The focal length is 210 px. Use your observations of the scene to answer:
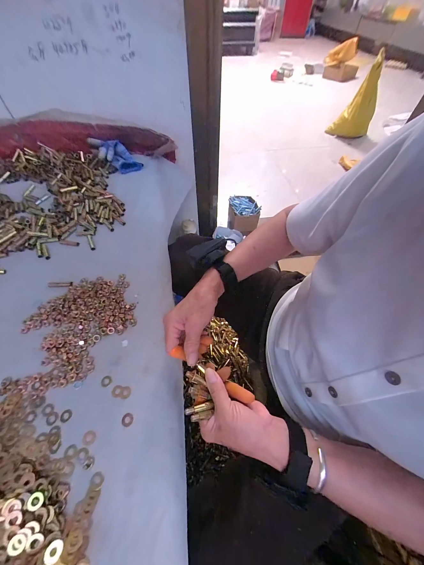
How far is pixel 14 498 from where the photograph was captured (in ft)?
0.85

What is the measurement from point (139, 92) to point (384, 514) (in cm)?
99.5

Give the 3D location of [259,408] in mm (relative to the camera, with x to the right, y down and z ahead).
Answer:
(64, 169, 288)

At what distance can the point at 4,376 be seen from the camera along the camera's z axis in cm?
35.2

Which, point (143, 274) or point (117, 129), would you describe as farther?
point (117, 129)

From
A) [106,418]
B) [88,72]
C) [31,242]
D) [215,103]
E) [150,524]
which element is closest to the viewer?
[150,524]

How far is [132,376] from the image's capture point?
1.151ft

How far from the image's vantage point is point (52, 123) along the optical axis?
63.3cm

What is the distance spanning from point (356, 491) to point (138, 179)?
2.537 ft

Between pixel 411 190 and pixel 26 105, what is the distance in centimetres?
98.5

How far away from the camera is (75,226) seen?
0.52m

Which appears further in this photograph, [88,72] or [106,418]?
[88,72]

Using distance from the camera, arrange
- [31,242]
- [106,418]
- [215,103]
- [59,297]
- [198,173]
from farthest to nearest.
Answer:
1. [198,173]
2. [215,103]
3. [31,242]
4. [59,297]
5. [106,418]

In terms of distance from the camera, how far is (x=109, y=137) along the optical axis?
66.2 centimetres

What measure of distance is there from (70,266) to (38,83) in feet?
1.88

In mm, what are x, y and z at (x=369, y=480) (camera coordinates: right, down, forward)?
(177, 223, 241)

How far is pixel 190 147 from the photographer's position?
2.544 ft

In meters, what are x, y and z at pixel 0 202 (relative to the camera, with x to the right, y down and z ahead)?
(-0.573, -0.216, 0.581)

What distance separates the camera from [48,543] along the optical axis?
24.6cm

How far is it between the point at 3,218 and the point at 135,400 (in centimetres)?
59.3

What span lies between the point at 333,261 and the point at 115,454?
386mm

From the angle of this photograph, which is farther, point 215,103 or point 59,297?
point 215,103

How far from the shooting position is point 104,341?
0.38 m
